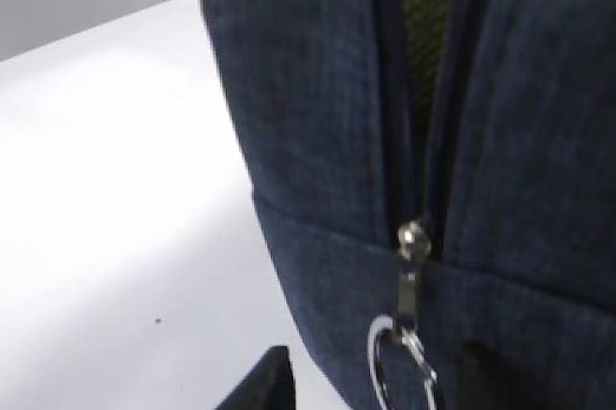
Query: What vertical jog, in the end effector's frame, puts the fingertips in line with the zipper slider near (414, 251) (millimeters)? Use a full sentence.
Result: In the wrist view, the vertical jog that puts the tool tip in line with the zipper slider near (414, 251) is 31 millimetres up.
Query: Give the horizontal offset in the image from the fingertips to the zipper slider near (414, 251). [millimeters] Use a full sentence.
Result: Relative to the jaws, the side-to-side position of the zipper slider near (414, 251) is 8 millimetres to the right.
